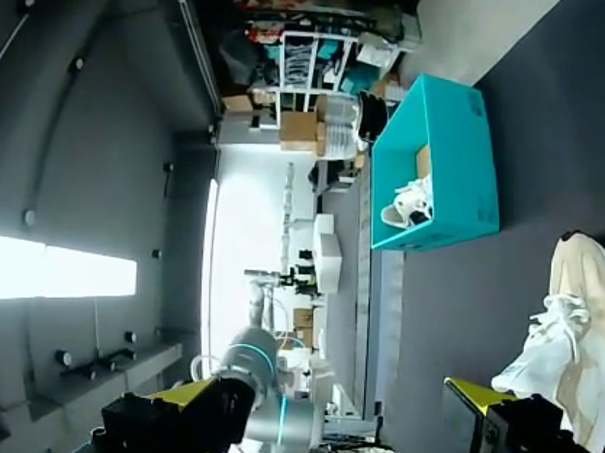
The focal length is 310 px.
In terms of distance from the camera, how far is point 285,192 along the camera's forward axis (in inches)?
178.54

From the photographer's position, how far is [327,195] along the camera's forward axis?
4457mm

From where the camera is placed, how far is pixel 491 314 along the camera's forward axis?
1.468 ft

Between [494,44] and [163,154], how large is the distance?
4808mm

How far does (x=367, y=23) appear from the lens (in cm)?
257.7

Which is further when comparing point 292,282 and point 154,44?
point 154,44

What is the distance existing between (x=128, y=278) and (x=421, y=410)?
7.765 ft

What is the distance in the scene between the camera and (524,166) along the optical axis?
388mm

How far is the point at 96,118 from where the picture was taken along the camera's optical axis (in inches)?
109.61

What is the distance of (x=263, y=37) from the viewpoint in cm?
283.1

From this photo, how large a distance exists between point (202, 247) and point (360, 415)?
4206 mm

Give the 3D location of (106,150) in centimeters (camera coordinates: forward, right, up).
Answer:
(311.5, -240.5, 101.6)

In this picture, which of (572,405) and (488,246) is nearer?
(572,405)

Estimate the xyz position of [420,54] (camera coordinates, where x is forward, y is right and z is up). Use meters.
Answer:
(2.622, 1.132, 1.824)

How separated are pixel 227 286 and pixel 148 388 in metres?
2.17

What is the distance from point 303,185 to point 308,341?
98.36 inches

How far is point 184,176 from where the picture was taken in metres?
5.11

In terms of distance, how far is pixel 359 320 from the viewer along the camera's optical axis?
145.8 centimetres

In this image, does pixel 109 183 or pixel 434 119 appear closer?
pixel 434 119

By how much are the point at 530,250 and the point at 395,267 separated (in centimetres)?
63.6

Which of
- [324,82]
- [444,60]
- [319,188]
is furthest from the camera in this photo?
[319,188]

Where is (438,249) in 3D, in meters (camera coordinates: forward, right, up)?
(0.686, 0.329, -0.048)

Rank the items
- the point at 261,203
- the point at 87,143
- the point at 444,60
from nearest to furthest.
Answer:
the point at 444,60 → the point at 87,143 → the point at 261,203
